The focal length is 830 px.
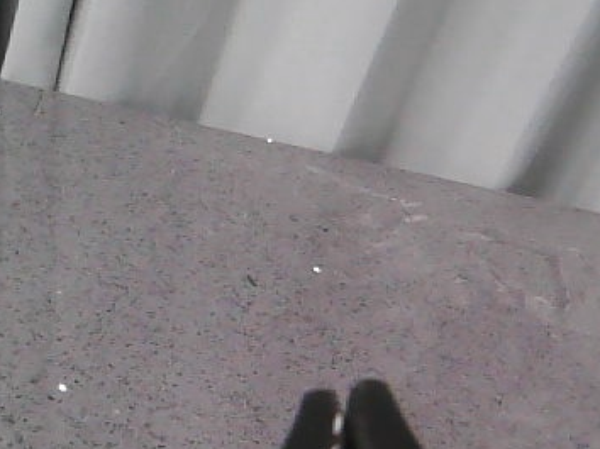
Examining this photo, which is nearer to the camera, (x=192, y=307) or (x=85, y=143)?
(x=192, y=307)

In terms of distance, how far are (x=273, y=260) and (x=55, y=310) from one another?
0.158 m

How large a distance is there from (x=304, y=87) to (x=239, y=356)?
11.29 inches

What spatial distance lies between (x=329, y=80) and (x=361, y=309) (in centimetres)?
22.0

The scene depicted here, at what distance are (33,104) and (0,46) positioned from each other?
0.056 metres

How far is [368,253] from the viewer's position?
2.061 feet

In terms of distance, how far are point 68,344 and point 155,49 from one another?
28.9 cm

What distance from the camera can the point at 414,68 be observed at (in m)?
0.727

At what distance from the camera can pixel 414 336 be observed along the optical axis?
22.34 inches

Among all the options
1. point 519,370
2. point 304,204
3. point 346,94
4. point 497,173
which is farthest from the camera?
point 497,173

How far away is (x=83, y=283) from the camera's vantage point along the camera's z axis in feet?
1.693

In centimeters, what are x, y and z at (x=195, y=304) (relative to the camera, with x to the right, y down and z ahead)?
(-6.6, 5.0, 53.1)

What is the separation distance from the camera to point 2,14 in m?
0.651

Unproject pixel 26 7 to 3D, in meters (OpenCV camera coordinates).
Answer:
(-0.203, -0.161, 0.635)

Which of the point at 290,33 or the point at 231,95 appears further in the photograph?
the point at 231,95

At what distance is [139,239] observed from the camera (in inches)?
22.20

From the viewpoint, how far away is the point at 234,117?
0.745 m

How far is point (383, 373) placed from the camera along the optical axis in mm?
530

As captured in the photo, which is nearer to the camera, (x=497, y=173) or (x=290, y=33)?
(x=290, y=33)

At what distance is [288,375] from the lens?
50.5 centimetres

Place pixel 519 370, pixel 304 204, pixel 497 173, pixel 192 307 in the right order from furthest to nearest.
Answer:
pixel 497 173, pixel 304 204, pixel 519 370, pixel 192 307

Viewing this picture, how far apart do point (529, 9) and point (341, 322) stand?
321 mm

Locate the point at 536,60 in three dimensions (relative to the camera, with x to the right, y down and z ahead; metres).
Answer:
(0.202, -0.141, 0.706)
